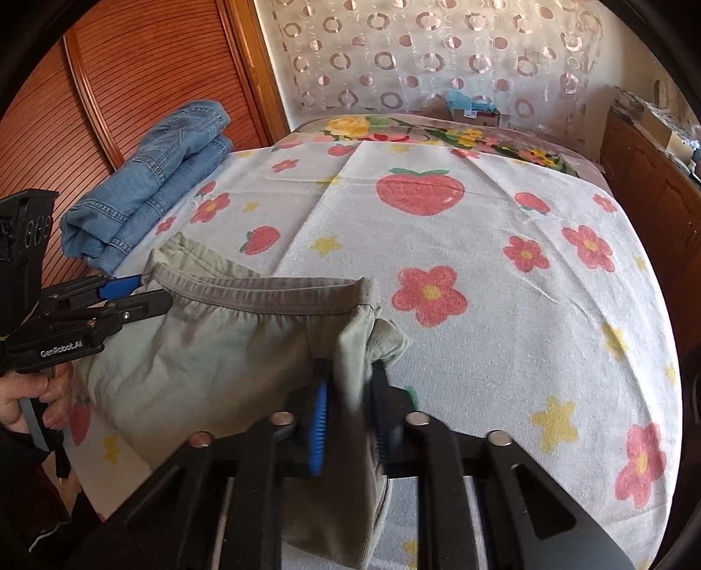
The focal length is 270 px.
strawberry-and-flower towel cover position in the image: (x=482, y=285)
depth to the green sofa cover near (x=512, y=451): not in the image
